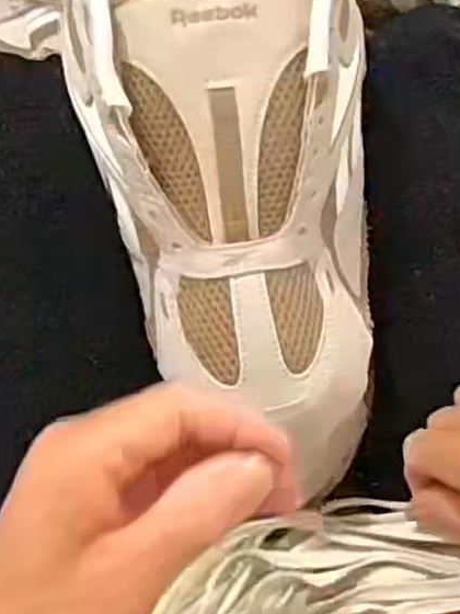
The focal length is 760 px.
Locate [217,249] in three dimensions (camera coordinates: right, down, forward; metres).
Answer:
(-0.005, -0.025, 0.314)

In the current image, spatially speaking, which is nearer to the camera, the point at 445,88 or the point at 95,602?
the point at 95,602

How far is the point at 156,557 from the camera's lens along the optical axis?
22.0cm

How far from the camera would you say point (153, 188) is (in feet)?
1.01

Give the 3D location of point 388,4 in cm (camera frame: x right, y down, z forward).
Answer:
(8.7, -16.5, 39.5)

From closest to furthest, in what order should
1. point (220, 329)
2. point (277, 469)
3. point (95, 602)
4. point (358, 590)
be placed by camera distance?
point (95, 602), point (277, 469), point (220, 329), point (358, 590)

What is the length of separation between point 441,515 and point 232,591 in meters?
0.10

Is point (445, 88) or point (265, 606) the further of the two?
point (445, 88)

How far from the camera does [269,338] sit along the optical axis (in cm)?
31.5

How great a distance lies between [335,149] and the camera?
12.85 inches

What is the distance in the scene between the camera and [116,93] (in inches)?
11.48

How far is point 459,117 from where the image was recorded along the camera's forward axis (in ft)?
1.33

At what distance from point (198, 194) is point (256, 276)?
0.04 m

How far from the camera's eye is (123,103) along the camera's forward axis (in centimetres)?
29.3

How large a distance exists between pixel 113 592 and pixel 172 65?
18.8 centimetres

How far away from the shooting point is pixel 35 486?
22.2cm

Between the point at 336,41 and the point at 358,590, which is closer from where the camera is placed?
the point at 336,41

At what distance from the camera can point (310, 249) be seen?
0.33 meters

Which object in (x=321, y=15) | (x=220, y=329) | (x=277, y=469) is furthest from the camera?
(x=220, y=329)

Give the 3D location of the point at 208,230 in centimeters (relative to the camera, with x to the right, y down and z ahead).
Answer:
(-0.9, -3.2, 31.5)

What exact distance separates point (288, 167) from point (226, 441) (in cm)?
12.4

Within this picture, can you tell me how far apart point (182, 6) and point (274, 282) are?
119mm

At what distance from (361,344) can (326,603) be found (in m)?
0.12
